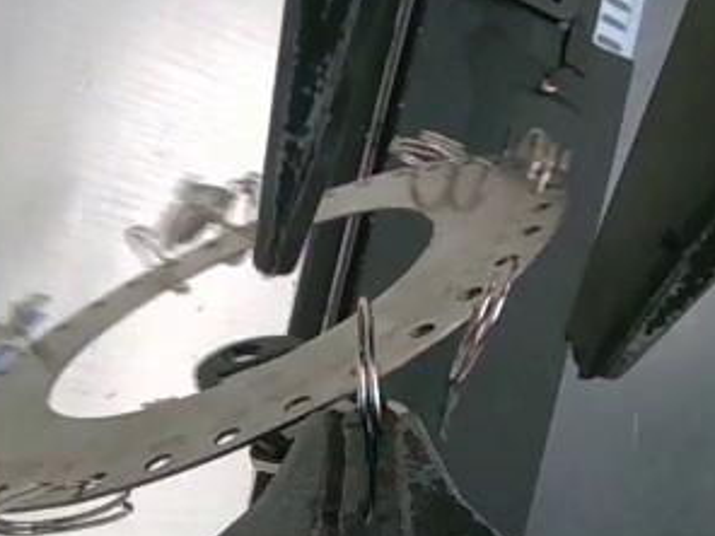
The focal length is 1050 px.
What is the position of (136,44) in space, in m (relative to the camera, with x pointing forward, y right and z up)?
(0.410, -0.085, 0.086)

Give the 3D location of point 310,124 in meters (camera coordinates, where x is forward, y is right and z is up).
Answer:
(0.109, -0.005, 0.015)

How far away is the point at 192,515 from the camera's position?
433 mm

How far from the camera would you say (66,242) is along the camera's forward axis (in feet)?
1.316

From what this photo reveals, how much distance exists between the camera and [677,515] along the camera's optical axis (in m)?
0.582

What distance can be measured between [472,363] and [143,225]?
173 millimetres

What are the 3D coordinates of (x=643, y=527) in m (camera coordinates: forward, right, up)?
(0.569, 0.158, -0.143)

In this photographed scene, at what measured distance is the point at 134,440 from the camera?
0.172 m

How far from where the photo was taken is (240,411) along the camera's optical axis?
16.3 cm

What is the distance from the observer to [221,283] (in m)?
0.435

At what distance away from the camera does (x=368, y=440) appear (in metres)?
0.128

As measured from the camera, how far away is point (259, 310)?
0.443 metres

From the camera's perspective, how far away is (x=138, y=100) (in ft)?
1.350

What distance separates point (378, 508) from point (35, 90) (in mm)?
325

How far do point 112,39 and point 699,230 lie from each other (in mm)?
335
